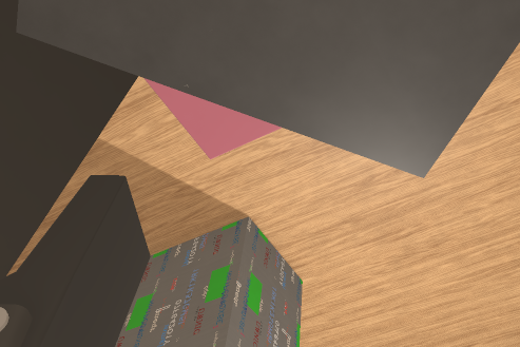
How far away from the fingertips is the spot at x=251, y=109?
~41.0 cm

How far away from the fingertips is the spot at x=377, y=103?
~40.1 cm

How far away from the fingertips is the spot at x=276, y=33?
~37.5 cm

